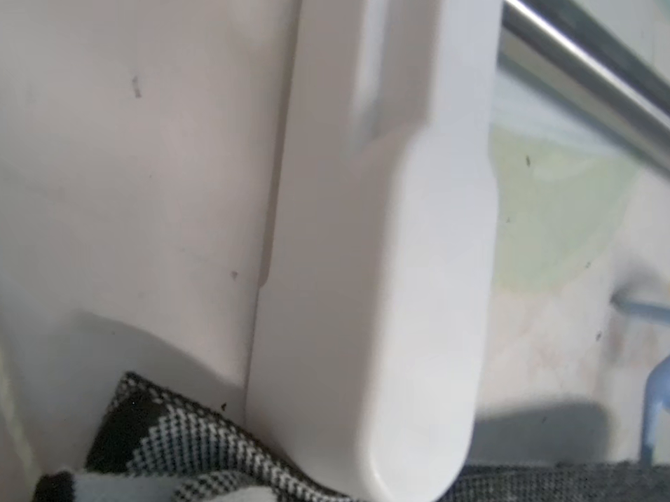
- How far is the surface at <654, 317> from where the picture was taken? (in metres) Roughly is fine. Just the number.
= 0.26
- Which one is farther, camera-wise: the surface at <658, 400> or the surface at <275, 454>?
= surface at <658, 400>
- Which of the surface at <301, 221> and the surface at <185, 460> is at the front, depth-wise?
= surface at <185, 460>
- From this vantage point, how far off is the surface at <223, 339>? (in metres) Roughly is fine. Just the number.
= 0.12
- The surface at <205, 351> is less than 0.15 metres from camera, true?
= yes
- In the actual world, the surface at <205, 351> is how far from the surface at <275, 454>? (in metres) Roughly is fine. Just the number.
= 0.03
